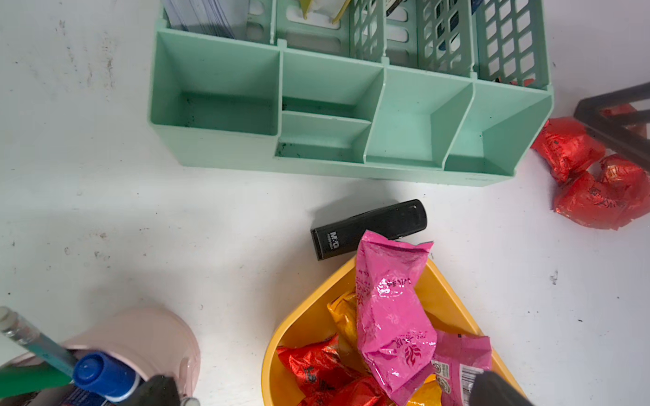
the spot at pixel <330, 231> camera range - 27.6 cm
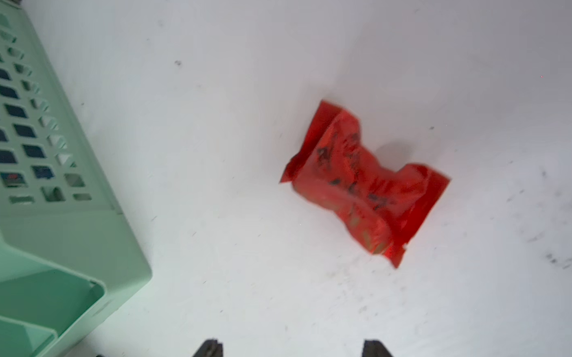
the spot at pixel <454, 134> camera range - 15.8 cm
